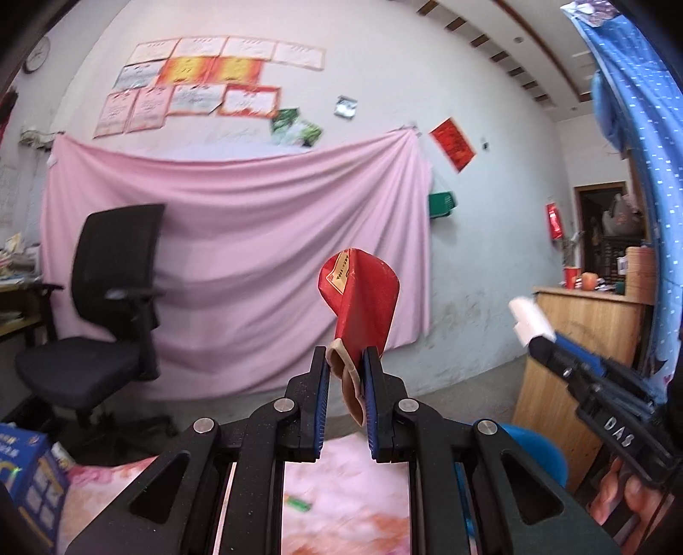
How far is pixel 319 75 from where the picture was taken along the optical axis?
42.27 inches

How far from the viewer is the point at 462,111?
1517 millimetres

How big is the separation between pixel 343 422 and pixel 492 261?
1.460 m

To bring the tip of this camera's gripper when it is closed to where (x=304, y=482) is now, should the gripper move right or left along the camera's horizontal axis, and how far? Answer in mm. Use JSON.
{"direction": "left", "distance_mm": 48}

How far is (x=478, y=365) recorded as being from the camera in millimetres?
1662

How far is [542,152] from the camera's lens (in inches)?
84.42

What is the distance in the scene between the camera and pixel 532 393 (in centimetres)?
68.1

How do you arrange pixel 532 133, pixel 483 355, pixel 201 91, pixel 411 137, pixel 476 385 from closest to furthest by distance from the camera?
pixel 201 91 → pixel 411 137 → pixel 476 385 → pixel 483 355 → pixel 532 133

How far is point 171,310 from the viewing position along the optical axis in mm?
853

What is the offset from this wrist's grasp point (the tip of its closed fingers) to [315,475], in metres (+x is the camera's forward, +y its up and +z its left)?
(0.143, -0.208, 0.035)

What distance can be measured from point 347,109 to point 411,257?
85.5 cm

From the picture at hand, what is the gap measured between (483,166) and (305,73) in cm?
139.0

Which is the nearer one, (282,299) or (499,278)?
(282,299)

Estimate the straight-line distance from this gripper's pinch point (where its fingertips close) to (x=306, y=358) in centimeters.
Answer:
98.9

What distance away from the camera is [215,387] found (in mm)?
916

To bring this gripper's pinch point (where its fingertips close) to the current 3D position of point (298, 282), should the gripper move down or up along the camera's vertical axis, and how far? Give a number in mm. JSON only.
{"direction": "up", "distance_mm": 57}

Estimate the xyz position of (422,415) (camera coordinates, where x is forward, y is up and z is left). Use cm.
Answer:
(7.2, -3.9, -2.5)

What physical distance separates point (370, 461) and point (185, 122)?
4.402 feet

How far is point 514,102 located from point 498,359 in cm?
276.5

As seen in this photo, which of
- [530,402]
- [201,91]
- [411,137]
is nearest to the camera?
[530,402]

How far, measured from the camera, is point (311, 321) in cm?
108.0

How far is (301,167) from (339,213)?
0.266 metres

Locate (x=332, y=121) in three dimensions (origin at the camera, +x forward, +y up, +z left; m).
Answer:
(1.125, 0.831, 0.051)

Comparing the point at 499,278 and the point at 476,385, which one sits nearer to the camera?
the point at 476,385

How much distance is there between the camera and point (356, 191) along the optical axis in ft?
3.779

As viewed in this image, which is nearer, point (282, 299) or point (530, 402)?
point (530, 402)

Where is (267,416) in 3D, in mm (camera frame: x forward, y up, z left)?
(72, -40, 23)
